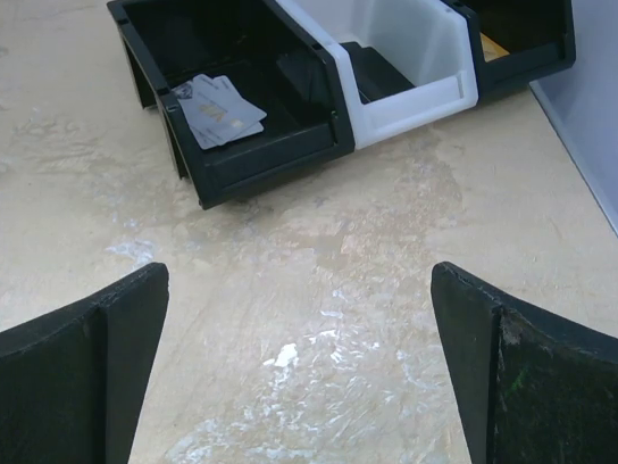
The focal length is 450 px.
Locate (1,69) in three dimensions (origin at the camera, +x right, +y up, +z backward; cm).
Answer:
(-28.0, 14.7, -39.4)

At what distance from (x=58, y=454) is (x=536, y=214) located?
1.094 ft

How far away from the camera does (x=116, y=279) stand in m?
0.283

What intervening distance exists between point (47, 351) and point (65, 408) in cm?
1.4

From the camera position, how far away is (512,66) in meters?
0.380

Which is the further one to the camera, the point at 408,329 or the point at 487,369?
the point at 408,329

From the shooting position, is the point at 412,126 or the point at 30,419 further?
the point at 412,126

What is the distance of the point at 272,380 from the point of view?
0.830 ft

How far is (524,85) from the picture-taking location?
1.371 feet

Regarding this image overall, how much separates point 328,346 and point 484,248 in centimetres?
13.2

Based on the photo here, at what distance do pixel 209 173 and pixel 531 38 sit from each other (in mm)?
346

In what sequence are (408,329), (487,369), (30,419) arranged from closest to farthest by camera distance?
(30,419) → (487,369) → (408,329)

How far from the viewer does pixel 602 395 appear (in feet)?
0.217

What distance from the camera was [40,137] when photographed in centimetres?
35.0

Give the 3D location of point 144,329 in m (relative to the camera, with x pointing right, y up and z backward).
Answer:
(-0.047, -0.028, -0.128)

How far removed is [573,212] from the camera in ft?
1.097

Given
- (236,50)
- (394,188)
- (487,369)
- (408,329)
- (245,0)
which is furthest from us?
(236,50)

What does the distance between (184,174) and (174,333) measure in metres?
0.123

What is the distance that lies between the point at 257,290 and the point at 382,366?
0.292 feet

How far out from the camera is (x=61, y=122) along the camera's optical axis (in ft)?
1.184

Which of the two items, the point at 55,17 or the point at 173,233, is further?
the point at 55,17

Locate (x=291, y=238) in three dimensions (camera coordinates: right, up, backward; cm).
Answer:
(-1.2, -0.4, -30.8)

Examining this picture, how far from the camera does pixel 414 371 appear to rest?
0.855ft
